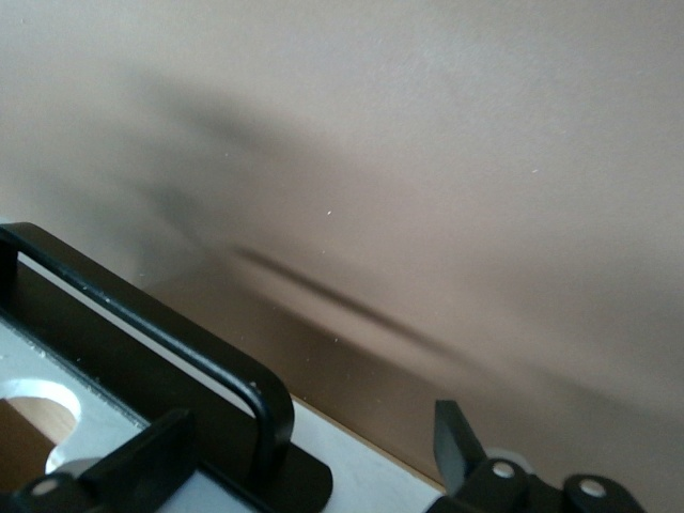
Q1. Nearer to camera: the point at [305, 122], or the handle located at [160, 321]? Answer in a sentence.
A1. When the point at [305, 122] and the handle located at [160, 321] are compared by distance to the camera, the closer is the handle located at [160, 321].

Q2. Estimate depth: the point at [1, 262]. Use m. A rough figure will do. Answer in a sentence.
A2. In camera coordinates, the point at [1, 262] has a depth of 0.20 m.

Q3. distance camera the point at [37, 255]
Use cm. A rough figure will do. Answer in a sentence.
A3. The range from the camera to the point at [37, 255] is 19 cm.

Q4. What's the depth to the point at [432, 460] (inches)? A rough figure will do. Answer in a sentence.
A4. From the lens, the point at [432, 460] is about 11 in away.

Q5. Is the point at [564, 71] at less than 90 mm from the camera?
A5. nope

